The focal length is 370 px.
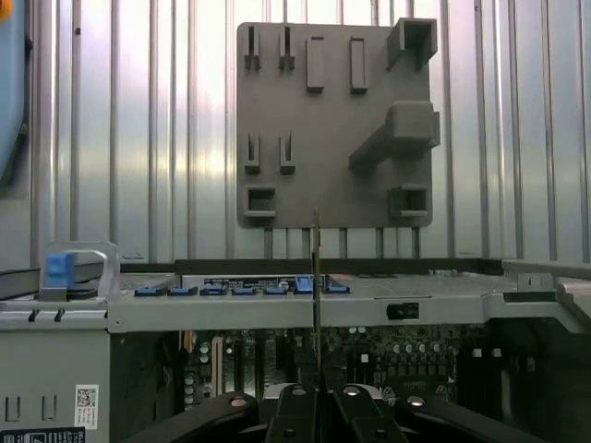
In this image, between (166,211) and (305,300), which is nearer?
(305,300)

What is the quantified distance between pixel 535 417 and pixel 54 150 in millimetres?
535

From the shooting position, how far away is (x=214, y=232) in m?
0.380

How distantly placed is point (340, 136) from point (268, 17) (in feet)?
0.499

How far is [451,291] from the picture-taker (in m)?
0.243

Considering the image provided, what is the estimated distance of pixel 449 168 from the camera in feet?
1.310

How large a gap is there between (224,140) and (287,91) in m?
0.084

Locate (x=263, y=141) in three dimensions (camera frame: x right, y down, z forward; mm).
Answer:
(-31, -88, 379)

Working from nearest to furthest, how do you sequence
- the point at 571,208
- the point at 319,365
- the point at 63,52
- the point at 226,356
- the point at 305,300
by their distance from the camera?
the point at 319,365 → the point at 305,300 → the point at 226,356 → the point at 63,52 → the point at 571,208

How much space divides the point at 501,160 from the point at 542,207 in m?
0.070

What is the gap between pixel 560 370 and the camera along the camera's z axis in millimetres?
298

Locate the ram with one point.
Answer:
[316,295]

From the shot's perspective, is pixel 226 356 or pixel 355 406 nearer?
pixel 355 406

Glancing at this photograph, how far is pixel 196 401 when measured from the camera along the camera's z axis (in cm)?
35.0

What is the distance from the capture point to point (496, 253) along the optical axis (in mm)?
398

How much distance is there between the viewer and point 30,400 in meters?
0.207

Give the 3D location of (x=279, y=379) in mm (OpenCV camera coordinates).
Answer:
(-14, 148, 352)

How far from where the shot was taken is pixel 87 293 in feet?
0.730
